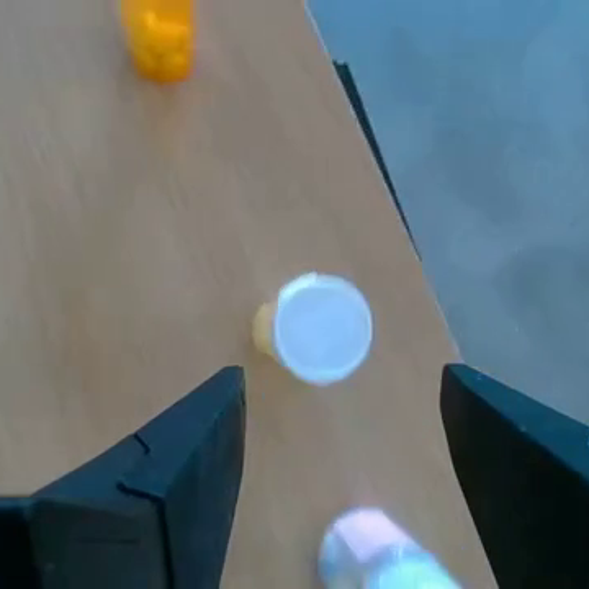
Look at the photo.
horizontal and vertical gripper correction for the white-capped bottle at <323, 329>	left: 5mm / up: 0mm
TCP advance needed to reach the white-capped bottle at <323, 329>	27mm
